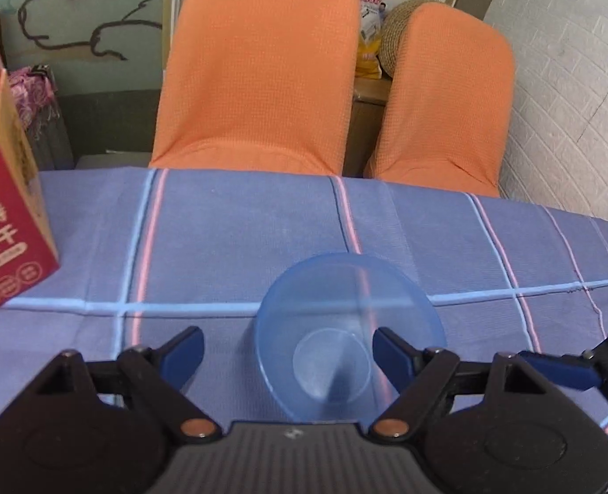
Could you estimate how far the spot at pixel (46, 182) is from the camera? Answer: Around 8.5 in.
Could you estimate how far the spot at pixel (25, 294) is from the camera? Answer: Around 6.2 in.
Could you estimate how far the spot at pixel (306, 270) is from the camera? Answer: Around 6.8 in.
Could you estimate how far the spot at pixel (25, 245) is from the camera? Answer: Around 5.6 in.
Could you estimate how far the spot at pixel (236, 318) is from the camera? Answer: Around 7.4 in.
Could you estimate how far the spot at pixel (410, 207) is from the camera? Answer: Around 11.1 in.
